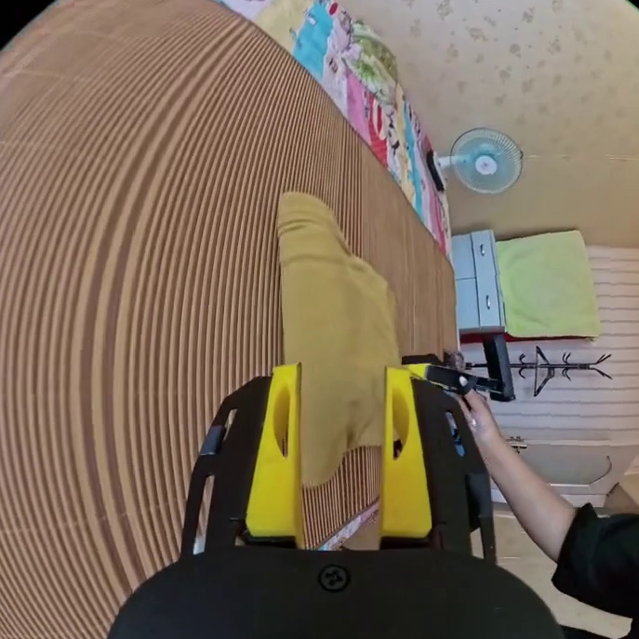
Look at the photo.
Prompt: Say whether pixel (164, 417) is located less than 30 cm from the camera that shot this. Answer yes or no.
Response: Yes

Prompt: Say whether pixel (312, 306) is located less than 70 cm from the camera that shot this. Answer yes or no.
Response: Yes

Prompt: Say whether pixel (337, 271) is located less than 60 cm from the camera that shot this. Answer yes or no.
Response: Yes

